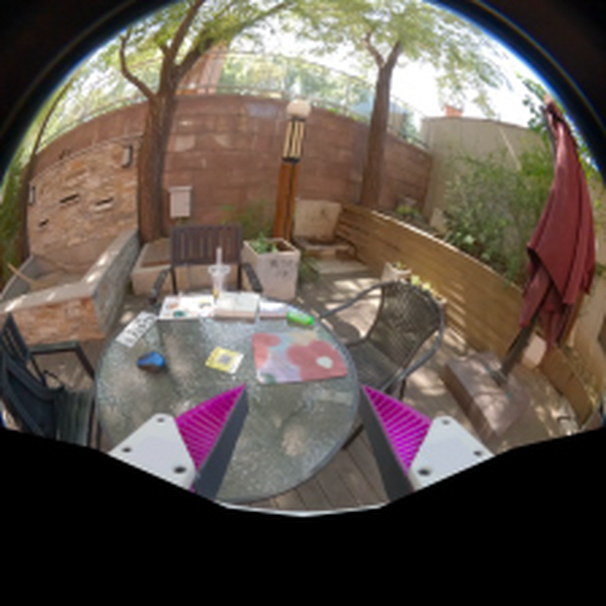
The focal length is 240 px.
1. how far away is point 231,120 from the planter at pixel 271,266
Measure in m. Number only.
2.48
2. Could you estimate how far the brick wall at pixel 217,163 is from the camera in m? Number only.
2.86
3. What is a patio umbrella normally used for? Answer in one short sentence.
It is used to give shade to people sitting outdoors.
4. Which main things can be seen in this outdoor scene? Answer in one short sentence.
There is a patio table with small items on it, some chairs, a folded umbrella, planters, trees, a lamp post and walls.
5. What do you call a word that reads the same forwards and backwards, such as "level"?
A palindrome
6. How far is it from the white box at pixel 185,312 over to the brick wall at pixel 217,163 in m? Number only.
3.04
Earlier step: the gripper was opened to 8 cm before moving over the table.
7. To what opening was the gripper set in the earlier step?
8 cm
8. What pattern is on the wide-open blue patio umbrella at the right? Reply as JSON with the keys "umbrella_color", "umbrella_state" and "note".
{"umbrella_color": "dark red", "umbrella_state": "closed", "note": "The umbrella is not blue or open; it is dark red, folded and looks plain."}
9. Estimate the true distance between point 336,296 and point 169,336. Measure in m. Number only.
2.11
